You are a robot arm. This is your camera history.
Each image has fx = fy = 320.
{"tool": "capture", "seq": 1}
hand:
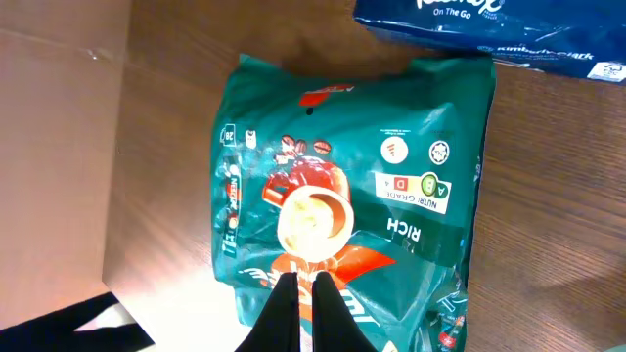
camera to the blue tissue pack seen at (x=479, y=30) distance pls 159 mm
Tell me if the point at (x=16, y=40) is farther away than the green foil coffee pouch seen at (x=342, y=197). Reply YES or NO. YES
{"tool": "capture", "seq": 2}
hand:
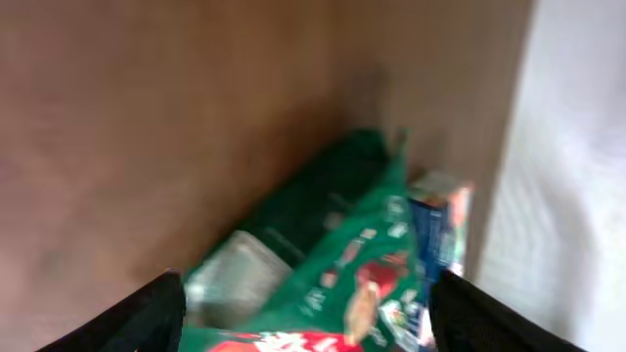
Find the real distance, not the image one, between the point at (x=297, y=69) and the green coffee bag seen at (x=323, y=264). 130 mm
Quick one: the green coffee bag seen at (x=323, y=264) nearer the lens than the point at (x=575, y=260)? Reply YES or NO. YES
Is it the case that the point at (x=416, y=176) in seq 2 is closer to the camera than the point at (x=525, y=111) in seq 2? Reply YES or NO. YES
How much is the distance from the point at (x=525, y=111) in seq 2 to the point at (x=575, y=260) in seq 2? 280 mm
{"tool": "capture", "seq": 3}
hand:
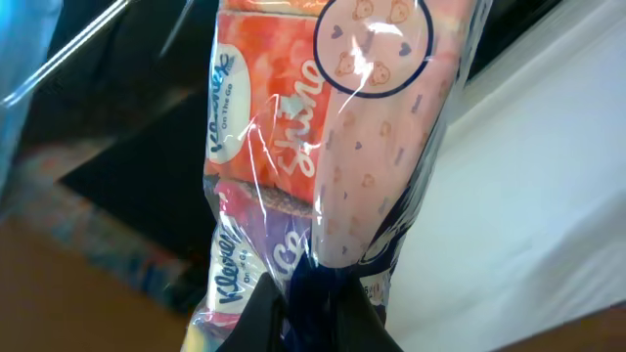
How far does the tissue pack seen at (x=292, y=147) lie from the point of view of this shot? 81 mm
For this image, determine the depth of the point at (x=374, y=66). 73 mm
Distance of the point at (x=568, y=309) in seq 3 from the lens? 477 mm
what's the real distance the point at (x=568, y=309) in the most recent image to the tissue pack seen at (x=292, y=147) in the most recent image 596 mm
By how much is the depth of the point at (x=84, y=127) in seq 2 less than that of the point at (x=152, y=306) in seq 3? 432 mm
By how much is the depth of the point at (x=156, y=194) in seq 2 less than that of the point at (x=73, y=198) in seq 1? 288 mm
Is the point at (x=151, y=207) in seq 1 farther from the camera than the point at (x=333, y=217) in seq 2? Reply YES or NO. YES
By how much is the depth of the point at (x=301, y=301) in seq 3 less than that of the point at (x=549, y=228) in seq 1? 118 mm
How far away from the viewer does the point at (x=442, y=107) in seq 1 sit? 166 mm
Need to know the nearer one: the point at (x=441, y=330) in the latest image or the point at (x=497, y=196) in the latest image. the point at (x=497, y=196) in the latest image
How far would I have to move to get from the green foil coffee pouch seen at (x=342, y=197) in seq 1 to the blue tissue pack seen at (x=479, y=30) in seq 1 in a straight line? 114 mm
